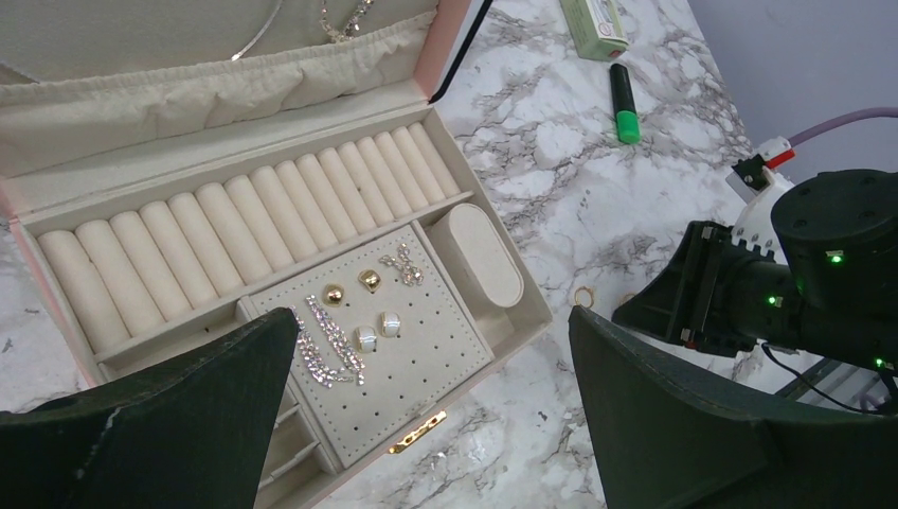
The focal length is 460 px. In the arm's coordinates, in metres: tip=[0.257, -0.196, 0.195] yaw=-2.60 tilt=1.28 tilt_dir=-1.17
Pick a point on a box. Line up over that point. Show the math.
Box: at (91, 164)
Where the gripper would land: (348, 362)
Gap right in the picture: about -0.126 m
Gap up in the picture: about 0.078 m
Picture right, in the arm's axes = (cos(yaw), sin(yaw)) = (cos(-2.60), sin(-2.60)) = (-0.857, -0.516)
Picture up, in the arm's axes = (-sin(yaw), cos(yaw)) = (0.516, -0.857)
Move = gap right * picture right + gap up * picture up = -0.126 * (-0.857, -0.516) + 0.078 * (0.516, -0.857) = (0.148, -0.002) m
Goal = tip + move = (0.257, -0.196) + (0.148, -0.002) = (0.405, -0.198) m
Distance to move = sqrt(0.148^2 + (-0.002)^2) = 0.148 m
Already lined up (within 0.02 m)? 0.148 >= 0.02, so no
